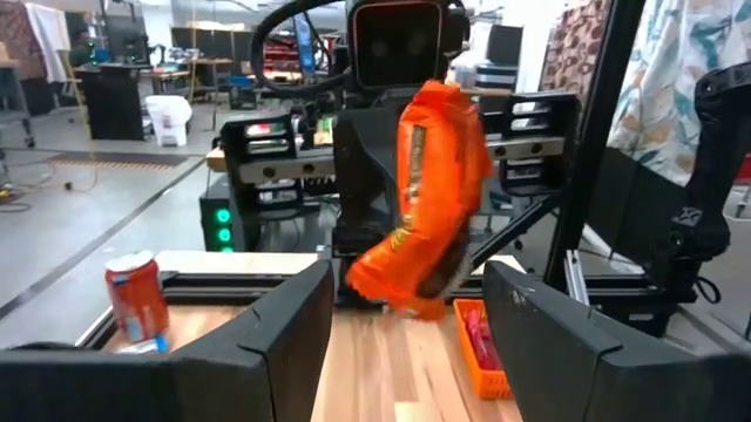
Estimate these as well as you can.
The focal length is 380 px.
- Please report the distance between the fingertips and the packet at (423, 189). No need to be exact.
- 0.03 m
